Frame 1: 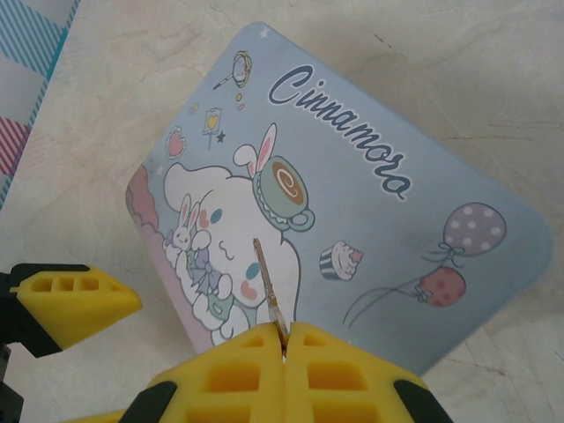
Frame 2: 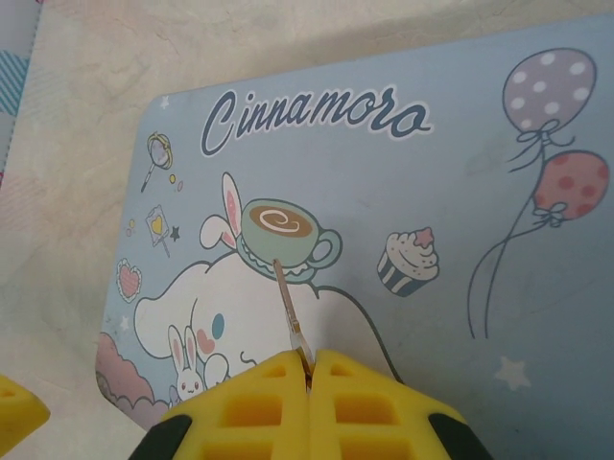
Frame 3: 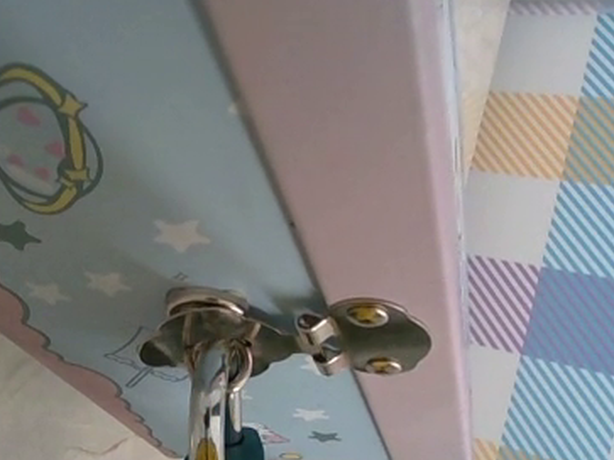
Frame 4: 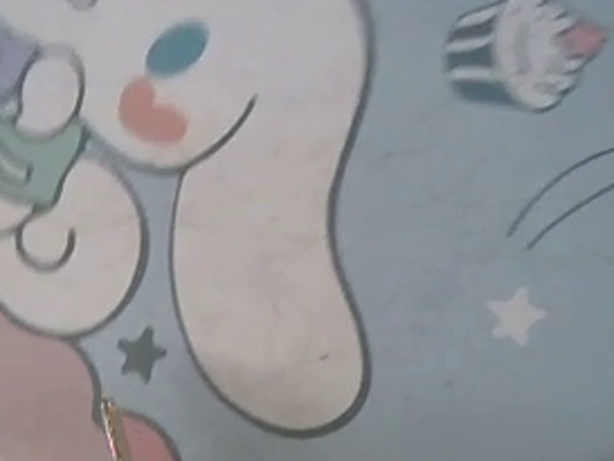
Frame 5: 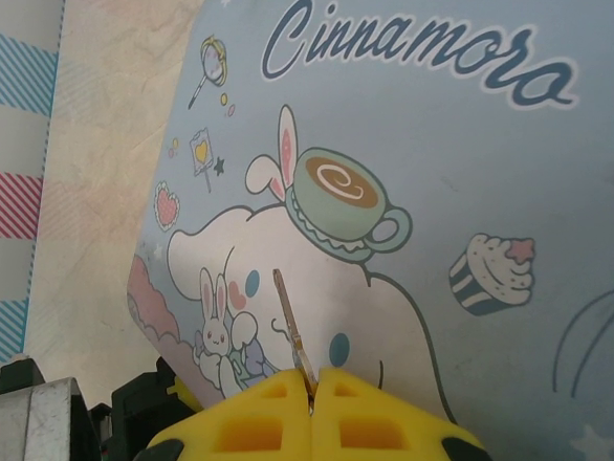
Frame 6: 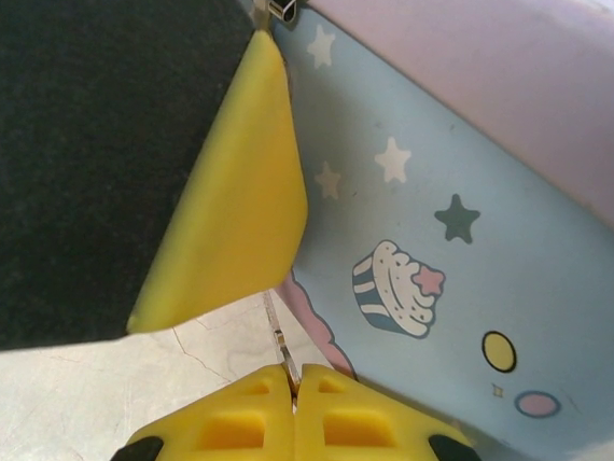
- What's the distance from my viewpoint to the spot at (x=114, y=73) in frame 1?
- That's 16.4 inches.
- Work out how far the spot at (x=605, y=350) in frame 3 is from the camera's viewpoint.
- 25.3 inches, roughly.
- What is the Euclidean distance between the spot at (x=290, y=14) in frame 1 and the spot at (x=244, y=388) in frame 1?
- About 11.0 inches.
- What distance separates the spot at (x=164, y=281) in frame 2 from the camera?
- It's roughly 5.5 inches from the lens.
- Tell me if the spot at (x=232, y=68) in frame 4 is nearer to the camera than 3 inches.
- no
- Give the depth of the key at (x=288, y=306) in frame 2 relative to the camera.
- I'd say 3.9 inches.
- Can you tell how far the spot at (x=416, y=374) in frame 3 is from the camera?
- Approximately 3.8 inches.
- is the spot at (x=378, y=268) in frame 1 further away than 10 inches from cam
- no
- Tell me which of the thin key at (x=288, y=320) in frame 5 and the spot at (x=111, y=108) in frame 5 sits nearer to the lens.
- The thin key at (x=288, y=320) in frame 5 is closer.
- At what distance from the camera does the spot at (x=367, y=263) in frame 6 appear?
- It's roughly 3.1 inches from the lens.
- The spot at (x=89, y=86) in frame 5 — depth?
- Its depth is about 17.1 inches.
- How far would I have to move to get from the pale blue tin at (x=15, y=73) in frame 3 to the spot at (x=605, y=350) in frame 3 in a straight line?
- ~26.3 inches
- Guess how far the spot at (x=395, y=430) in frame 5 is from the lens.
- It's 2.7 inches away.
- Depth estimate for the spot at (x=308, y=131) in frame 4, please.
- Around 4.4 inches.
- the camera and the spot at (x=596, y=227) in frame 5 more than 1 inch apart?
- yes
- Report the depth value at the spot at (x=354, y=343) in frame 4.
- Depth: 4.2 inches.
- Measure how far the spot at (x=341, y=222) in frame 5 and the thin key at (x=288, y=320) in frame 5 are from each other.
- That's roughly 1.1 inches.
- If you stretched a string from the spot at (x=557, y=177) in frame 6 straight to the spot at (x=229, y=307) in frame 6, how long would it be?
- Around 5.3 inches.
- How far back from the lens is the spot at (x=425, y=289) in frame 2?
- The spot at (x=425, y=289) in frame 2 sits about 3.2 inches away.
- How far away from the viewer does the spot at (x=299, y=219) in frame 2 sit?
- Approximately 4.1 inches.
